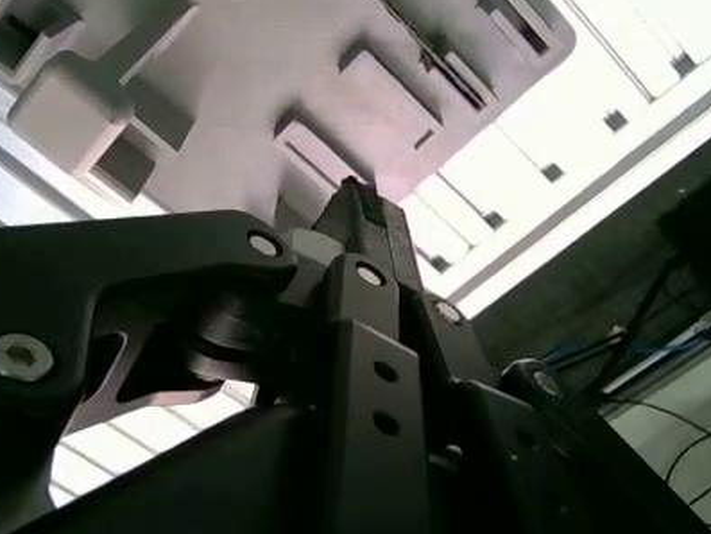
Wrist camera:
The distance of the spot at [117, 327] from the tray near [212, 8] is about 268 mm.
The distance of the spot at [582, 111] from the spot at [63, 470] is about 415 mm.
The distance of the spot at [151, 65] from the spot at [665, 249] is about 1214 mm.
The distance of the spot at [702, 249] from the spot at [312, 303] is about 1270 mm.
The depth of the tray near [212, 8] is 328 mm.
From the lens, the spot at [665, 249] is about 1348 mm away.
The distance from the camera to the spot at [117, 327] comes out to 96 mm.
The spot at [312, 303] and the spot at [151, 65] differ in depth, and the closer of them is the spot at [312, 303].
